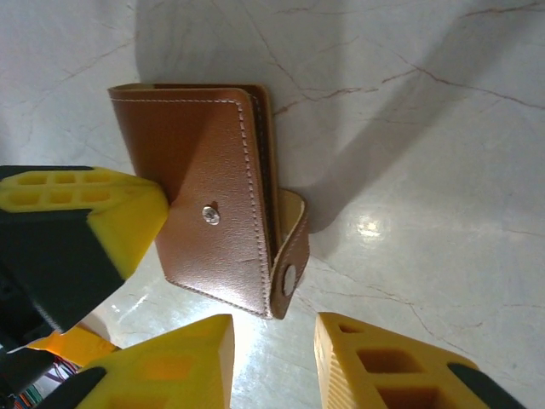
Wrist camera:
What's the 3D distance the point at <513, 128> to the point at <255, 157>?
76 mm

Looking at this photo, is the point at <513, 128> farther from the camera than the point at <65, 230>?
nope

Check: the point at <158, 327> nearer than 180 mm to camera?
nope

